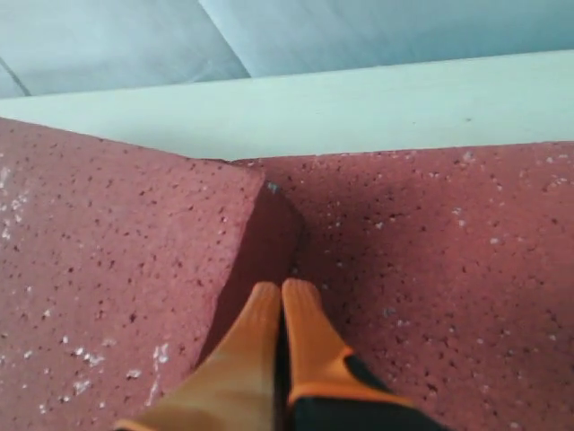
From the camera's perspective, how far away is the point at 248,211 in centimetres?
14.3

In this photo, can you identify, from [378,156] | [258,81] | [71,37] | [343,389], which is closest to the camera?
[343,389]

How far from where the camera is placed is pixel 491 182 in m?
0.173

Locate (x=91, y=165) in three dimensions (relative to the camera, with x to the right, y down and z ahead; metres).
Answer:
(-0.075, -0.012, 0.172)

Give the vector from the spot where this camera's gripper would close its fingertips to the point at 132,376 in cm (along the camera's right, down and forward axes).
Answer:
(-4.7, 2.3, 1.7)

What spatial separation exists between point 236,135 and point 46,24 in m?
0.158

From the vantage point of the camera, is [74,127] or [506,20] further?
[74,127]

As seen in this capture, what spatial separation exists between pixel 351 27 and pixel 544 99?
11.0 cm

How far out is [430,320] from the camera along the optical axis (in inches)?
6.43

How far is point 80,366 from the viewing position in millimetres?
144

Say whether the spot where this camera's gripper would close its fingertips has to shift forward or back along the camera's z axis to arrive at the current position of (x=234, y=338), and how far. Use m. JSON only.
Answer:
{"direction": "back", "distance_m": 0.034}

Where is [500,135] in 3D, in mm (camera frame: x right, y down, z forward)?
(102, -29, 212)

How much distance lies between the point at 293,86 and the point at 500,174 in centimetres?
13.5

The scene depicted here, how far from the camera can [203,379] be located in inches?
2.82

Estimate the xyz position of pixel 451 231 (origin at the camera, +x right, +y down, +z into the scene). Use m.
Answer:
(0.064, 0.013, 0.171)

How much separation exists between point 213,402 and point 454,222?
0.133 metres

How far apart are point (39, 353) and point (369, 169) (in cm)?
14.2

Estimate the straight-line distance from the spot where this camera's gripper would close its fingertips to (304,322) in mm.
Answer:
29

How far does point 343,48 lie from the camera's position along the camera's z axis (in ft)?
0.877

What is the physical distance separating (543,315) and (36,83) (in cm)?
38.2

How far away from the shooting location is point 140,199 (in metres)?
0.159

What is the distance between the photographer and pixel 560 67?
0.212 metres

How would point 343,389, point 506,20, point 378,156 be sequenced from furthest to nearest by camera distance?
1. point 506,20
2. point 378,156
3. point 343,389

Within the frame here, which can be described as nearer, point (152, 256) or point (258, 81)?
point (152, 256)

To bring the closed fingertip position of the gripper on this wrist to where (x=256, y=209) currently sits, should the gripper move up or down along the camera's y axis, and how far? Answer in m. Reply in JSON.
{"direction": "up", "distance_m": 0.028}

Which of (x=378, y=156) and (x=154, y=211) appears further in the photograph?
(x=378, y=156)

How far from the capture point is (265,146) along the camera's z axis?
25.8 centimetres
